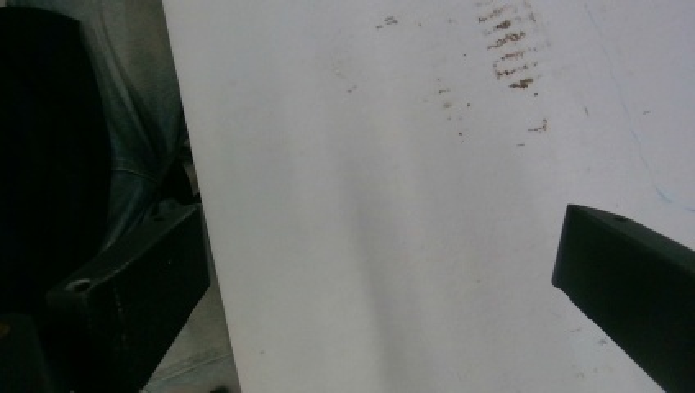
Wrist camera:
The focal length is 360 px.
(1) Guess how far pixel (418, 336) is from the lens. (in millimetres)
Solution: About 234 mm.
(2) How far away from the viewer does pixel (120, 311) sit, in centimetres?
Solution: About 6.3 cm.
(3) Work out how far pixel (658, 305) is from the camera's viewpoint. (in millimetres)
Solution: About 69 mm.
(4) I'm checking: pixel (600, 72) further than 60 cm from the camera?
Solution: No.
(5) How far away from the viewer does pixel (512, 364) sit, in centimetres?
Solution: About 22.9 cm.
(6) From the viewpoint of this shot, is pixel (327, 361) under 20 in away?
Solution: Yes.
